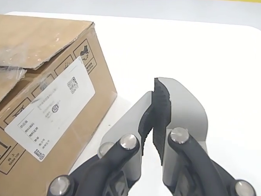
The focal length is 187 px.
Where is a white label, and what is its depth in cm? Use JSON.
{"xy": [51, 113], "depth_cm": 22.7}
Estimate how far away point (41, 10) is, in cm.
219.5
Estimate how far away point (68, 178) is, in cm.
7.3
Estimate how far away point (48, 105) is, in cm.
22.1
